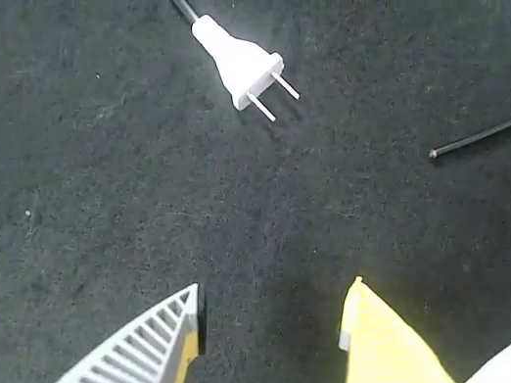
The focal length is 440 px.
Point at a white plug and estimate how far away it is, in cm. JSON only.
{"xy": [248, 69], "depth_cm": 17.0}
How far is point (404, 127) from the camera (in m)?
0.176
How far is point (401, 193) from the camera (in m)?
0.173
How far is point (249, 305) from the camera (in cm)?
17.0
